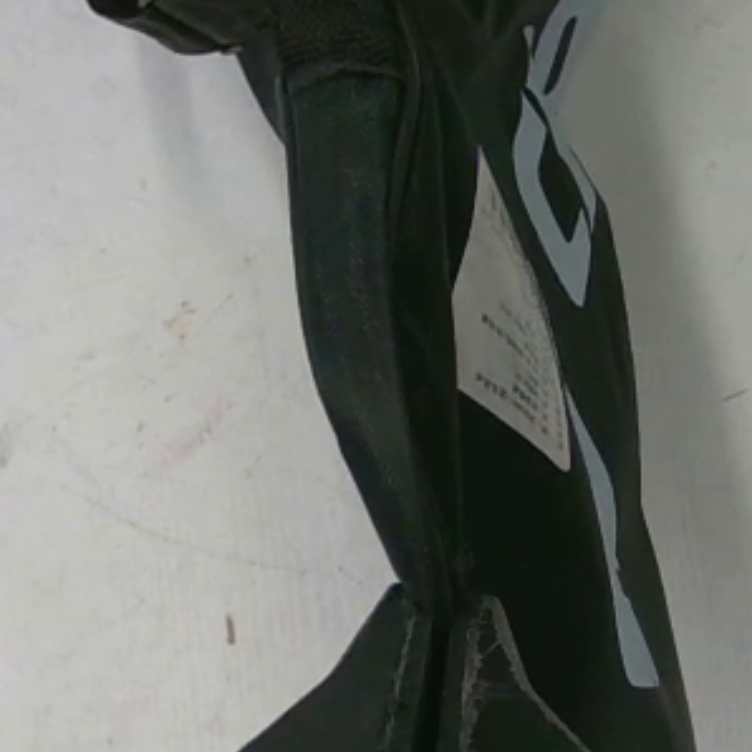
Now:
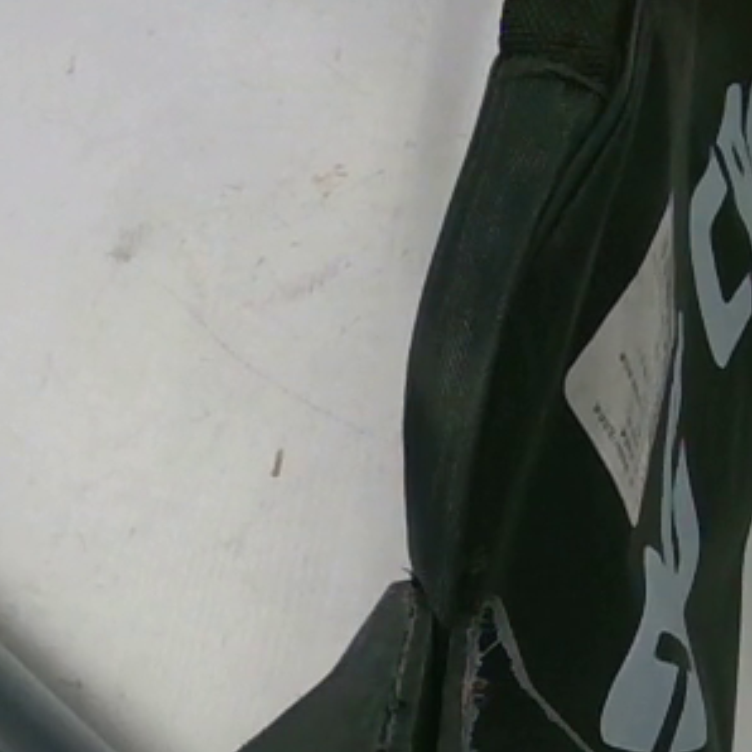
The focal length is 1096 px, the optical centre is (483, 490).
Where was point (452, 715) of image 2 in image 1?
on the gripper
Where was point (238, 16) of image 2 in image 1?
[26, 172]
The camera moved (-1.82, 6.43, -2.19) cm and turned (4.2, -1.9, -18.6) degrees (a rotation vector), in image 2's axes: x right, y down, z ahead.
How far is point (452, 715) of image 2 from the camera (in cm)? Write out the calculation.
Match in image 1: it moves with the camera, so can't triangulate
Depth ≈ 10.0 cm
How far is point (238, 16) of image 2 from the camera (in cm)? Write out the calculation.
Match in image 1: (26, 172)
Lens distortion: small
Without the rotation = (26, 172) rotated by (-4.2, 1.9, 18.6) degrees = (185, 141)
Shift in y = 141 − 16 = 125 px
Pixels from centre = 141 − 490 = -349 px
Depth = (focal length × move down − pixels from centre × move ahead) ÷ shift = (1096 × 6.43 − (-349) × (-2.19)) ÷ 125 = (7047.28 − 764.31) ÷ 125 = 6282.97 ÷ 125 = 50.3 cm
